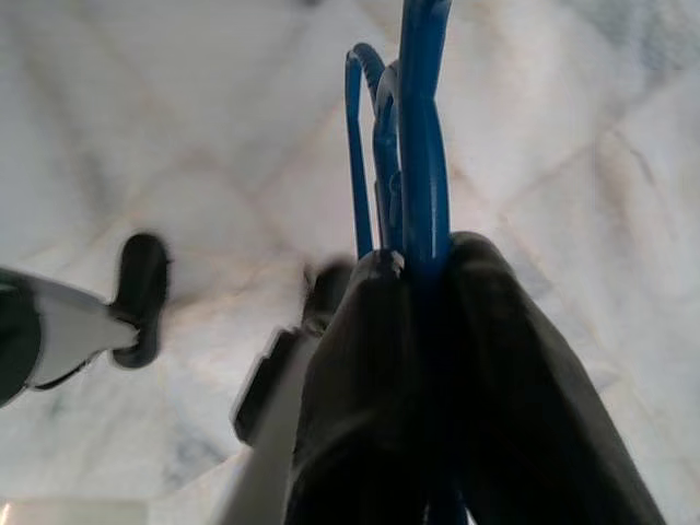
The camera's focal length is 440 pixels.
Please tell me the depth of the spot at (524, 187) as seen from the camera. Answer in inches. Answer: 25 inches.
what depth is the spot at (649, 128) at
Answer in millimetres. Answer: 633 millimetres.
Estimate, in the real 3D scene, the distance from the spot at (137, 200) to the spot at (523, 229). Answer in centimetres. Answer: 55 centimetres.
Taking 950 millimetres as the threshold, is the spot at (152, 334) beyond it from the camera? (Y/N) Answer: N.
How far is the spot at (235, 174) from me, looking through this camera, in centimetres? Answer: 61 centimetres.
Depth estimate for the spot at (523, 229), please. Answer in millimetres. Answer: 641 millimetres.
